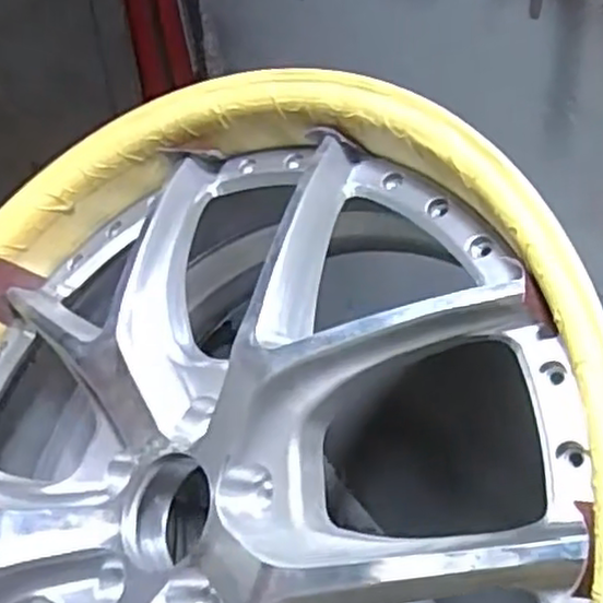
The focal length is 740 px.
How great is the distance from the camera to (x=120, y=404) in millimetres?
464

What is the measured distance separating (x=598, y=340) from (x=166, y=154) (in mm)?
335

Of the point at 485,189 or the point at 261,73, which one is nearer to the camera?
the point at 485,189

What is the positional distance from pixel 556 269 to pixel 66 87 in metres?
1.34

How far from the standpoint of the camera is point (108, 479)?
47.3 centimetres

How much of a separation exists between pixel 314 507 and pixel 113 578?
13.2 cm

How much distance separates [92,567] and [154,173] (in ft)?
0.83

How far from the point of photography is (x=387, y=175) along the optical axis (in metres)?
0.44

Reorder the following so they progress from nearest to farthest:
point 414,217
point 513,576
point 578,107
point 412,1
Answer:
point 513,576, point 414,217, point 578,107, point 412,1

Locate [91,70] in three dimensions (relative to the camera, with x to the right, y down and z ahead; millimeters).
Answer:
(-397, -447, 1463)

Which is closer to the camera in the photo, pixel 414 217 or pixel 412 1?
pixel 414 217

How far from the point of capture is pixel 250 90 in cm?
46.9

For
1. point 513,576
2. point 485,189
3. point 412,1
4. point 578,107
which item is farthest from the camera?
point 412,1

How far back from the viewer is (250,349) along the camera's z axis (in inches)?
15.67

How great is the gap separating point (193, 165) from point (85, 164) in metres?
0.07

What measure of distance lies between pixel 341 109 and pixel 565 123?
0.21 meters

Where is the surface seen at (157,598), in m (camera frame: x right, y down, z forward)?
(-0.070, 0.149, 0.407)

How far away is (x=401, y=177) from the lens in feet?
1.44

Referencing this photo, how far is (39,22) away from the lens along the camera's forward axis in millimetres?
1398

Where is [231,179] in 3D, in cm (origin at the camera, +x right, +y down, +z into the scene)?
(-4.6, -8.4, 51.3)

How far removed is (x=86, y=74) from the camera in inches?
57.82

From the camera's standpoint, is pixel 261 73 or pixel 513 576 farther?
pixel 261 73

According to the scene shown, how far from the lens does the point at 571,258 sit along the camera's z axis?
31.2 cm
